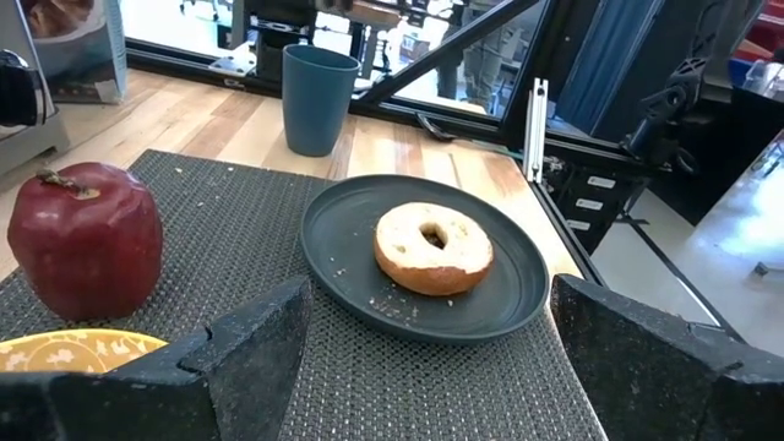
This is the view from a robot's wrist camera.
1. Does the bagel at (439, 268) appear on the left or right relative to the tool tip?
right
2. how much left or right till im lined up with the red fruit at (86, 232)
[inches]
6.0 inches to the left
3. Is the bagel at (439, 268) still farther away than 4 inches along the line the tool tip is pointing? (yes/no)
yes
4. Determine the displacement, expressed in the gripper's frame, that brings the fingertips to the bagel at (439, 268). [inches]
0.8 inches to the right, 2.7 inches down, 6.1 inches forward
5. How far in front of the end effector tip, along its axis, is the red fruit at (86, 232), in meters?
0.072 meters
